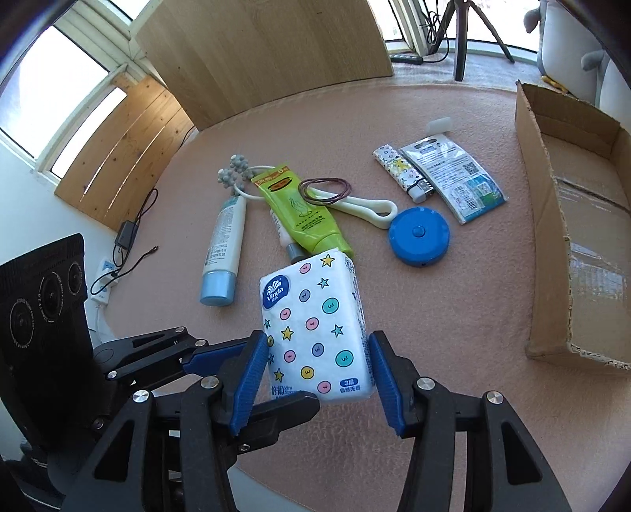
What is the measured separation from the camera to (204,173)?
41.2cm

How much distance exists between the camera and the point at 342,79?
0.334 m

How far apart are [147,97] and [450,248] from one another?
0.834 m

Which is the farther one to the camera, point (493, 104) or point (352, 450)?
point (493, 104)

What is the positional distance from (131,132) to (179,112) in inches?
6.95

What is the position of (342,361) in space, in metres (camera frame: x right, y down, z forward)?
(0.011, 0.039, 0.101)

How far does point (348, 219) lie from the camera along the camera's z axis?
0.222 metres

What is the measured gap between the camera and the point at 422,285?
0.171 m

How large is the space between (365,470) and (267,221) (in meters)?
0.263

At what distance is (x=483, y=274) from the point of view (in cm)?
15.2

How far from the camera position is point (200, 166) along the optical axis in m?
0.434

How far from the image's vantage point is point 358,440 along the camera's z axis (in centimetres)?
14.6

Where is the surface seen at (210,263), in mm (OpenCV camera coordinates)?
(-114, -10, 242)

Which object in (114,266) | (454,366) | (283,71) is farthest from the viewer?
(114,266)

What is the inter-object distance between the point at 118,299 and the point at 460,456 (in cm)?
62.7

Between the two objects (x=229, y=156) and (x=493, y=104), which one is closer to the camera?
(x=493, y=104)

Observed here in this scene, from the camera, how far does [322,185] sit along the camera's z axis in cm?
25.4

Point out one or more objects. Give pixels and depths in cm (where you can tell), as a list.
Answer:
- tissue pack [312, 323]: 11.2 cm
- pink table mat [453, 314]: 15.3 cm
- white lotion tube [223, 245]: 24.8 cm
- cardboard box [567, 236]
- foil sachet [457, 180]: 17.8 cm
- blue tape measure [419, 233]: 17.3 cm
